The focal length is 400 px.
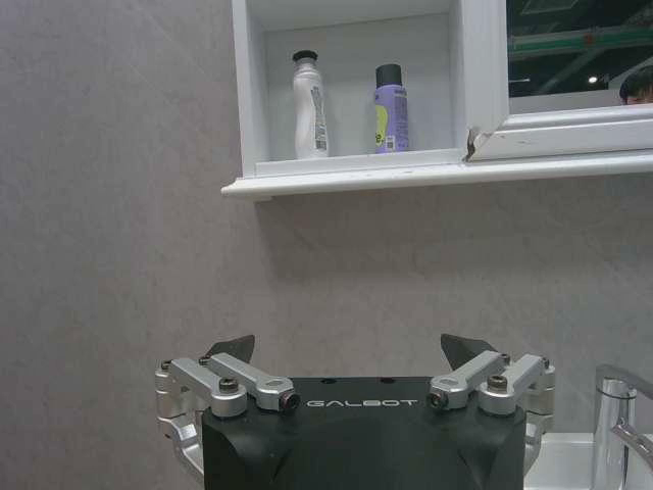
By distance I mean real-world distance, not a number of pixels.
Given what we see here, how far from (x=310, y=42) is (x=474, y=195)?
0.246m

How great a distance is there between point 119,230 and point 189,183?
0.107 meters

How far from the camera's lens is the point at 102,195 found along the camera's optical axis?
0.493 m

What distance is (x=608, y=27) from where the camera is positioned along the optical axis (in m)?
0.530

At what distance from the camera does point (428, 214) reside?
0.448m

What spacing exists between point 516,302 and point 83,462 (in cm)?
57.9

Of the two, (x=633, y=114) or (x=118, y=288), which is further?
(x=118, y=288)

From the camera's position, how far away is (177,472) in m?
0.518

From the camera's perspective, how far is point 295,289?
47.3 centimetres

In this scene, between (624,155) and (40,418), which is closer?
(624,155)

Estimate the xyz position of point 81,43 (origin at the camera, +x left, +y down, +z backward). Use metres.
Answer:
(0.293, -0.245, -0.480)

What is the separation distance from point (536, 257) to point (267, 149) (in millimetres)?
314

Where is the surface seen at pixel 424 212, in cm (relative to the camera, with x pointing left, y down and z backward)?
(-10.9, -4.0, -44.8)

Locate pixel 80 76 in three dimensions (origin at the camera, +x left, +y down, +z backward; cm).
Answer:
(29.6, -20.8, -48.4)

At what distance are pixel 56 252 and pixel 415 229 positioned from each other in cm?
44.3

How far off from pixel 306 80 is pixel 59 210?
1.147 ft

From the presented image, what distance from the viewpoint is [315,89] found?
0.404 metres

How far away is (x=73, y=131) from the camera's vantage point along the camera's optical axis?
1.608 feet

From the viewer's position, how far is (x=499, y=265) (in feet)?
1.453

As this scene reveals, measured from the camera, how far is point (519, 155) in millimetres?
357
